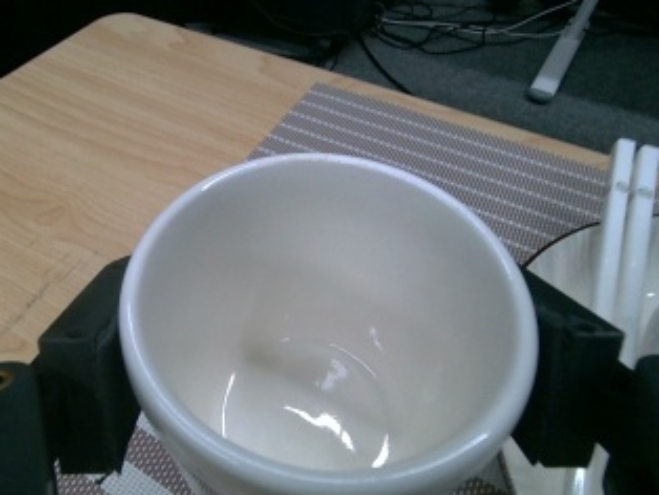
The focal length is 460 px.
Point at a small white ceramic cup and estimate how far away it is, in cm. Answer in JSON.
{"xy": [328, 321], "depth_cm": 11.4}
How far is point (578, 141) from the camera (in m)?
1.257
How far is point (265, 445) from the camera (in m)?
0.097
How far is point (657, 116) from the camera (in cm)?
130.9
